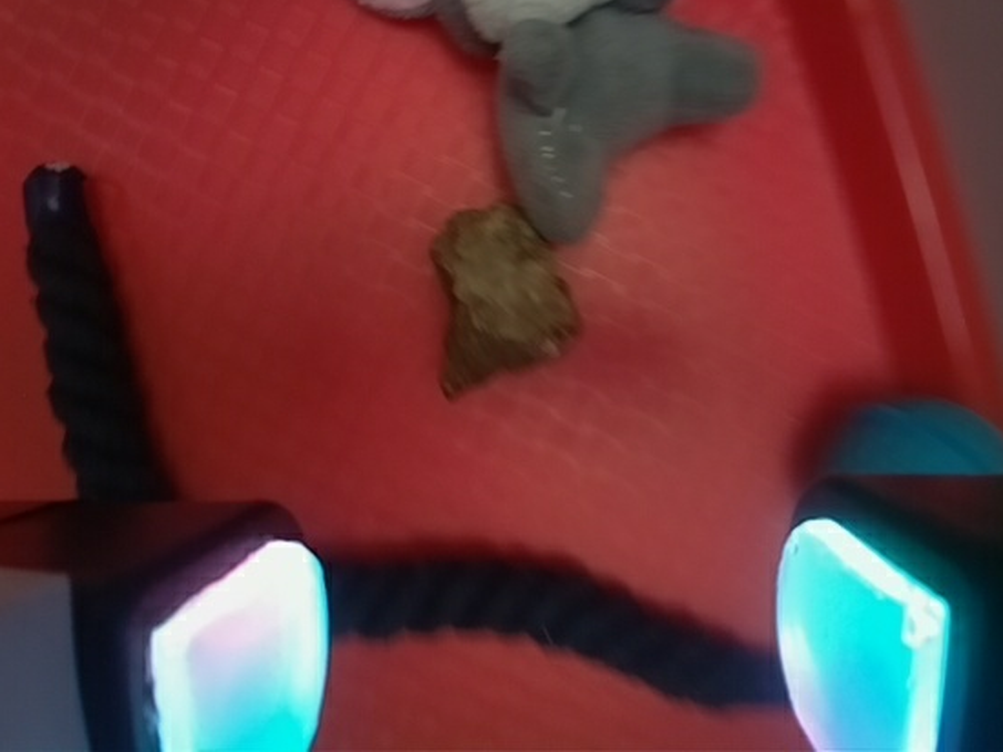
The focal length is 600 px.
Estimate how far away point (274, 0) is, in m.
0.14
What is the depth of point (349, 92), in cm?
14.2
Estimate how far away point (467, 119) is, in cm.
14.4
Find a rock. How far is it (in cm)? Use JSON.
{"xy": [500, 300], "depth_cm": 12.3}
